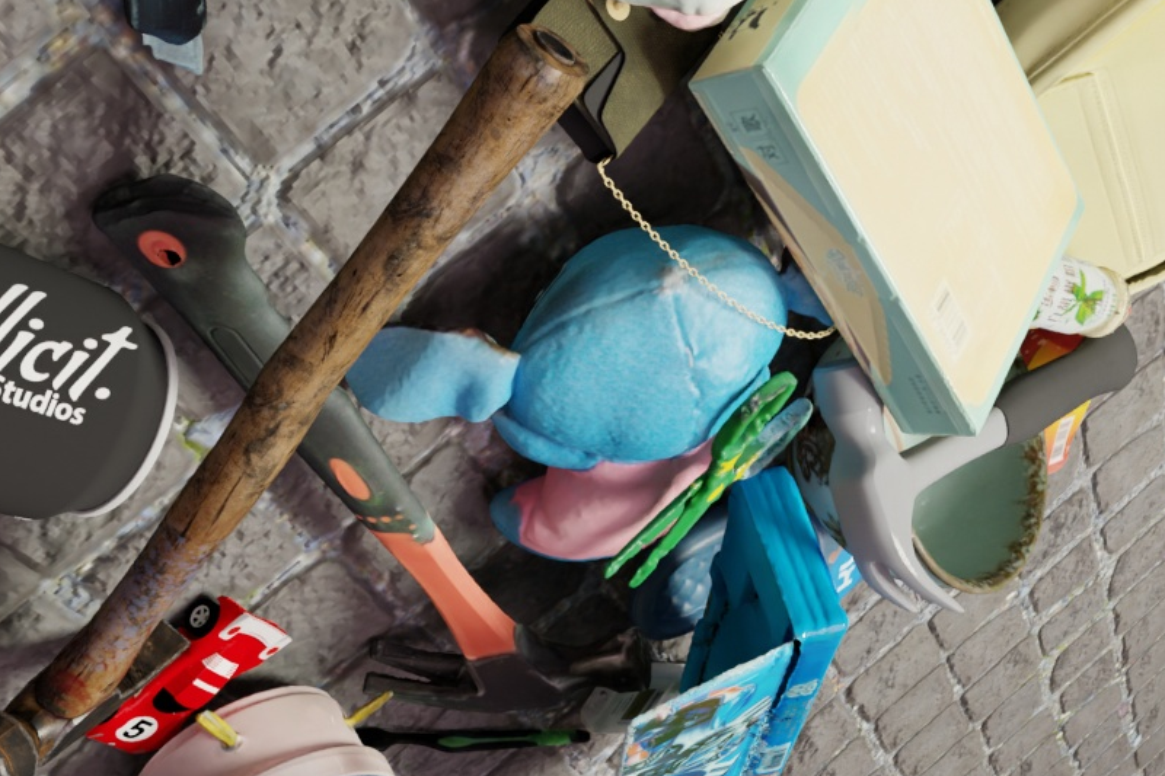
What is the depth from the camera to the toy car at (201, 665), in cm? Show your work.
Edge pixels: (93, 740), (253, 613)
True size across the line of sight ≈ 8.9 cm
Apparent size = √((253 − 93)² + (740 − 613)²) = 204 px
Focal length ≈ 1340 px
Depth = focal length × true size / apparent size = 1340 × 8.9 / 204 = 58.5 cm
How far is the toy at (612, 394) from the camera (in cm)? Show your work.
Edge pixels: (751, 242), (497, 527)
True size across the line of sight ≈ 17.0 cm
Apparent size = √((751 − 497)² + (527 − 242)²) = 382 px
Depth = focal length × true size / apparent size = 1340 × 17.0 / 382 = 59.6 cm
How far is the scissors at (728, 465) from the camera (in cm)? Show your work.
Edge pixels: (605, 576), (797, 384)
True size across the line of sight ≈ 11.9 cm
Apparent size = √((797 − 605)² + (576 − 384)²) = 272 px
Depth = focal length × true size / apparent size = 1340 × 11.9 / 272 = 58.6 cm
